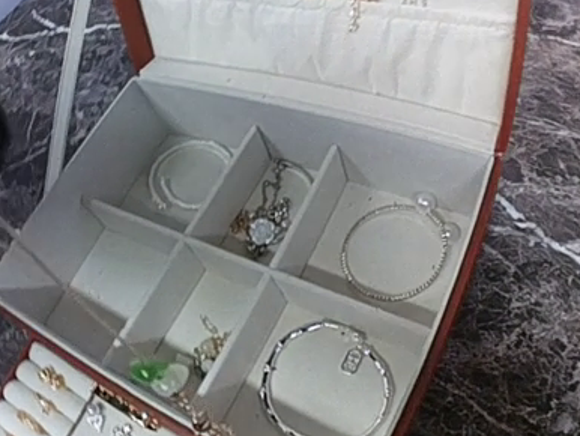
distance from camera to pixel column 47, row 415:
9.8 in.
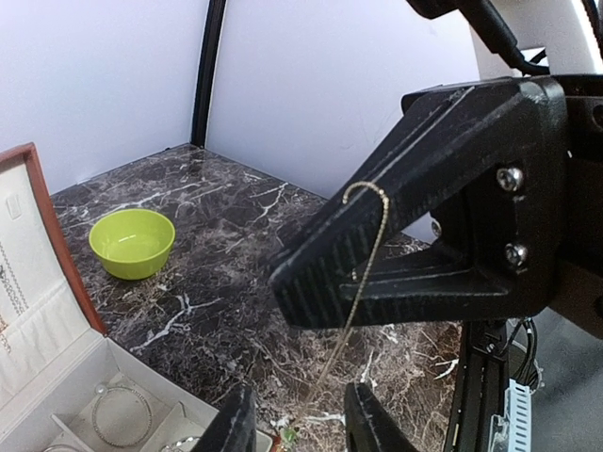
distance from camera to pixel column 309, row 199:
25.7 in.
